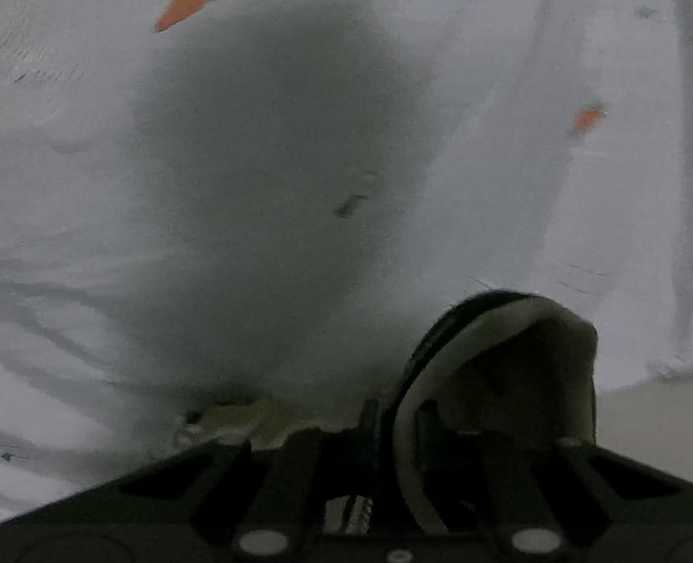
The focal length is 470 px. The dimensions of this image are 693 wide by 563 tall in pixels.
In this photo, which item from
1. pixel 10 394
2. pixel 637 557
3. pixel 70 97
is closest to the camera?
pixel 637 557

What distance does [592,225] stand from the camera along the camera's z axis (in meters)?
0.496

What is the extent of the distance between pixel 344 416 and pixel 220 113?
1.132 ft

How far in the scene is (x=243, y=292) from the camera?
17.30 inches

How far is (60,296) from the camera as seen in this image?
391mm

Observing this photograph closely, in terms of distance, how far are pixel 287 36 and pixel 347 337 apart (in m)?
0.303

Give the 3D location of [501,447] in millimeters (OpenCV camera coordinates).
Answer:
(32, 35, 90)

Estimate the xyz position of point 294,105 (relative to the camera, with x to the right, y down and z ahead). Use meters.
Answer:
(-0.049, -0.158, 0.393)

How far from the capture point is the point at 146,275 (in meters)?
0.409

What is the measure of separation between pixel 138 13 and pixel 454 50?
303 mm

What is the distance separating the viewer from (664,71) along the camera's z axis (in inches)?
17.42

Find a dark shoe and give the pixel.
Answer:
(492, 359)

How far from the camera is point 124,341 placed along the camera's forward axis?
1.387ft

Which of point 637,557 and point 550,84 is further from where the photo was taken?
point 550,84

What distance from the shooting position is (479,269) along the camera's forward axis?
1.594 feet

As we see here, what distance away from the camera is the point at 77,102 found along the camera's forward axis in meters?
0.344

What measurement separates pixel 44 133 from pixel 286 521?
0.426 metres

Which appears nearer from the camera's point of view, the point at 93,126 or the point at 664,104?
the point at 93,126
